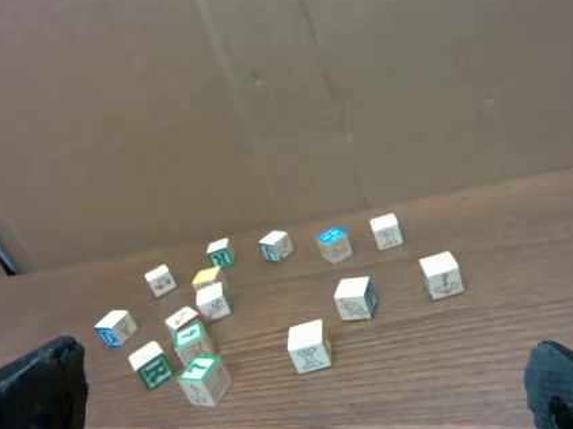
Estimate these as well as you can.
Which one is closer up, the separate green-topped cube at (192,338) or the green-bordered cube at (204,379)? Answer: The green-bordered cube.
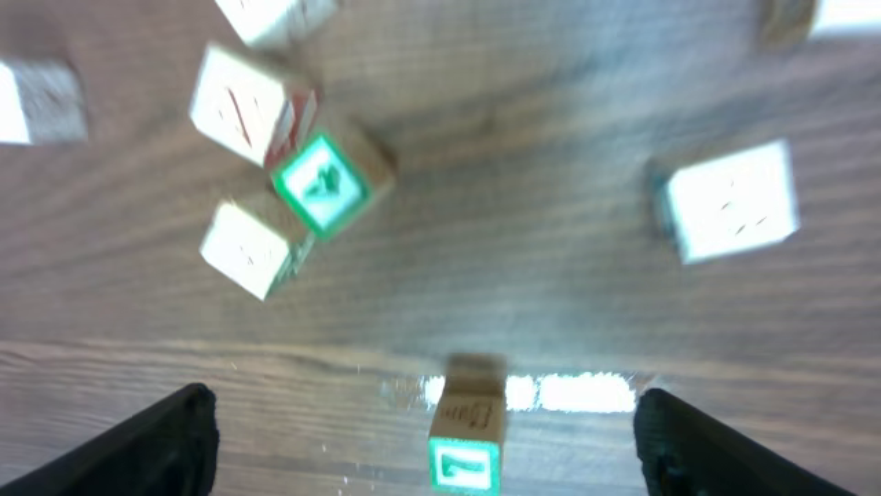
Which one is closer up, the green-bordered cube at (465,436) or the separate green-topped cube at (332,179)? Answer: The separate green-topped cube.
